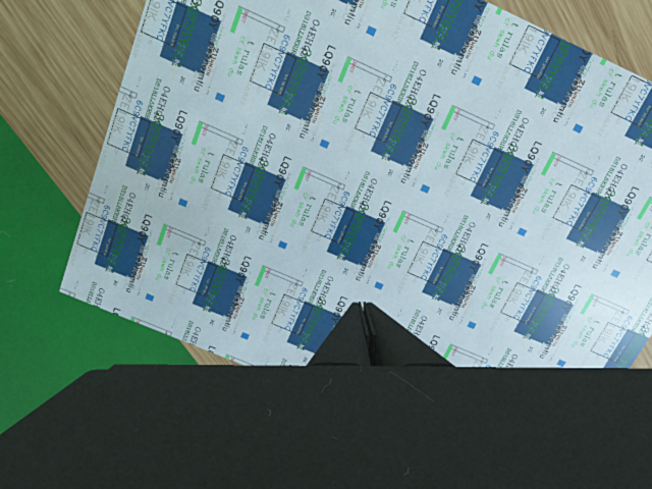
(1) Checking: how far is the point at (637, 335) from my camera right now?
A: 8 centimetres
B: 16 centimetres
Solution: B: 16 centimetres
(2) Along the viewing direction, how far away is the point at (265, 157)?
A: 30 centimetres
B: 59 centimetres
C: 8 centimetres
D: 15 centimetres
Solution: D: 15 centimetres
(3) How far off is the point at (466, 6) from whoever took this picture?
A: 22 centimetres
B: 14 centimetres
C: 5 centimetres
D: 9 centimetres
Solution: B: 14 centimetres
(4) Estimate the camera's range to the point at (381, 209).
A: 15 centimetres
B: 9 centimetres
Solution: A: 15 centimetres
